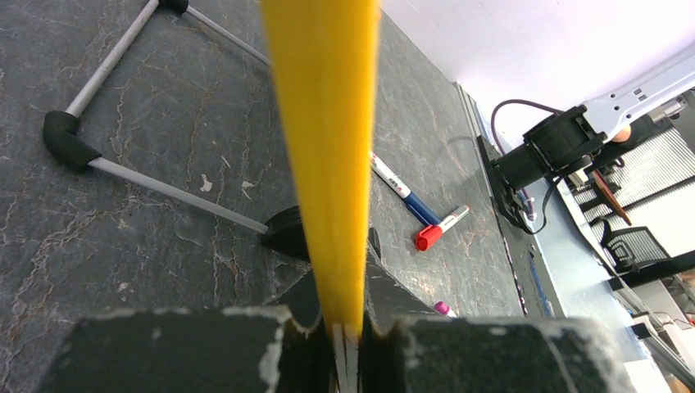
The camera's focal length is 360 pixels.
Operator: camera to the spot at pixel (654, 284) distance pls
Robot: It's about 123.2 inches away.
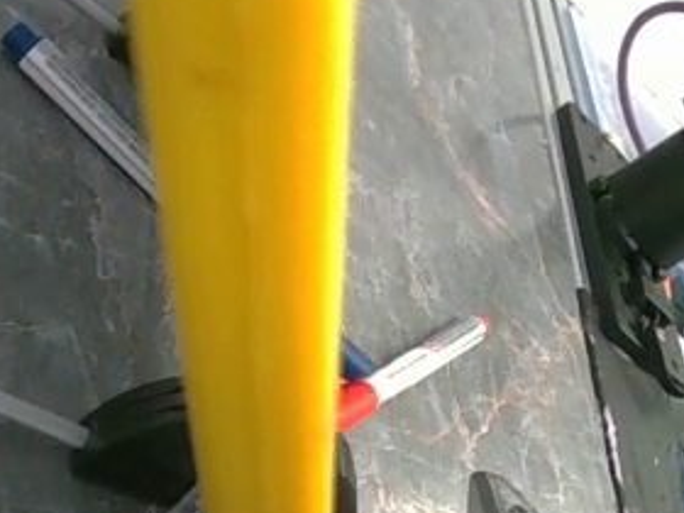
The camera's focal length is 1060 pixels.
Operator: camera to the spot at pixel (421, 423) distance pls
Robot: It's about 13.8 inches away.
